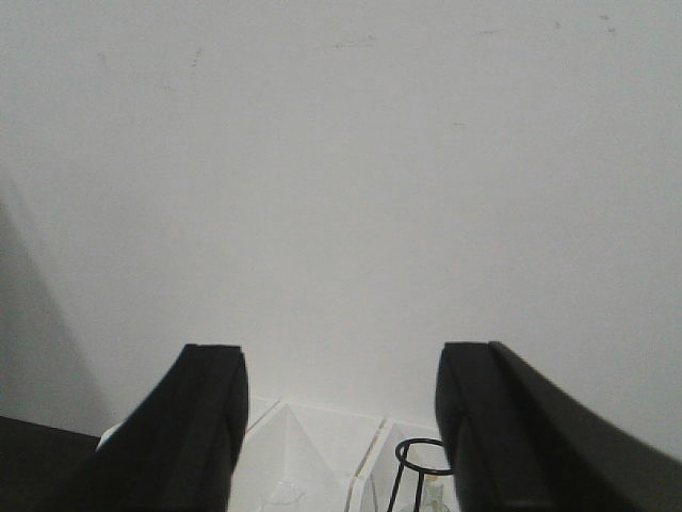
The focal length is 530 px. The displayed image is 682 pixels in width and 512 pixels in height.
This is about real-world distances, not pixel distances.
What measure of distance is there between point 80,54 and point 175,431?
924 mm

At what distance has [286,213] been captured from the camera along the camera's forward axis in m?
0.774

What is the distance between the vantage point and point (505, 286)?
697 millimetres

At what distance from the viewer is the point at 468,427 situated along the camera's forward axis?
0.296 ft

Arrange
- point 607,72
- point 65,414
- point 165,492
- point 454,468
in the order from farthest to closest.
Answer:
point 65,414 → point 607,72 → point 454,468 → point 165,492

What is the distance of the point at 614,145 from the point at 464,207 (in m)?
0.192

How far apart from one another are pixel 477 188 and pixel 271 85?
0.328m

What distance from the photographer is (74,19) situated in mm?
856

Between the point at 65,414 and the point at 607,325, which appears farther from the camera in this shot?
the point at 65,414

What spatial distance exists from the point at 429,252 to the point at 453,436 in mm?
630

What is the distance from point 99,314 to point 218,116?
0.380 m

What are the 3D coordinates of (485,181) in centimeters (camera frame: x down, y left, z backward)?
(-7.6, -19.0, -69.6)

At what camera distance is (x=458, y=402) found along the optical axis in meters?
0.097

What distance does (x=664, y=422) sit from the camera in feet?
2.149

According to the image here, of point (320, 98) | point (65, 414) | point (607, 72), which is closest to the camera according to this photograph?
point (607, 72)

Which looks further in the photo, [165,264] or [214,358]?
[165,264]

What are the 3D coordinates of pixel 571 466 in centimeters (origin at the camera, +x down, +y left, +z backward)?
(3.1, -3.2, -7.3)

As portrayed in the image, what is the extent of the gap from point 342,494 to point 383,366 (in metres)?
0.209

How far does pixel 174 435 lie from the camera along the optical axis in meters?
0.085

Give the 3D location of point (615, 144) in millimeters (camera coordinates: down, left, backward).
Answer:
(-116, -336, -653)

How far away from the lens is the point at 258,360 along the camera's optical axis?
798mm

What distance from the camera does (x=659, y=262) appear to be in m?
0.648

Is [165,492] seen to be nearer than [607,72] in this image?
Yes
